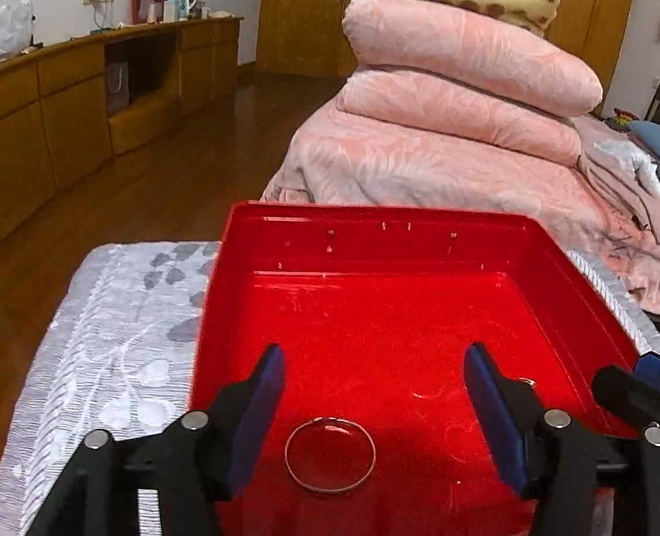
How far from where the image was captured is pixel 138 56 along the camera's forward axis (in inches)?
60.92

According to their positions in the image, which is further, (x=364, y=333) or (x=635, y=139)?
(x=635, y=139)

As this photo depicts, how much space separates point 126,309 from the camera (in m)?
0.25

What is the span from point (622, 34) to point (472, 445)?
372.8 centimetres

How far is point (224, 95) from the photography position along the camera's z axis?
2.32 m

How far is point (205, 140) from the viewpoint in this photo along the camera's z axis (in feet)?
5.72

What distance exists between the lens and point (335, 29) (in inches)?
117.68

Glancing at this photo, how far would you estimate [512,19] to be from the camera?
2.066ft

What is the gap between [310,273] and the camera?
294 mm

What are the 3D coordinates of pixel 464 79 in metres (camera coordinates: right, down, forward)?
(0.296, -0.429, 0.699)

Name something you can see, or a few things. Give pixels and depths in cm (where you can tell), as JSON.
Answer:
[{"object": "silver bangle", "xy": [329, 456]}, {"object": "red tray", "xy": [376, 231], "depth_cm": 27.4}, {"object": "wooden sideboard", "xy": [52, 102]}]

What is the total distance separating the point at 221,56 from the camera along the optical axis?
2.10 meters

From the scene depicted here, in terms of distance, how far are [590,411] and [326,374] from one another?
0.629ft

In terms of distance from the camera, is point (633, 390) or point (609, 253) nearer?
point (633, 390)

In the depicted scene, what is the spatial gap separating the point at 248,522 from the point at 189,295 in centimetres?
17.3

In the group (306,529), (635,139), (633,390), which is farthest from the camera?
(635,139)

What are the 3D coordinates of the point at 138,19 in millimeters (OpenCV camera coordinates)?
(-1277, -1525, 1639)

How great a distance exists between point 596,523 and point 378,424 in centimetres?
15.9
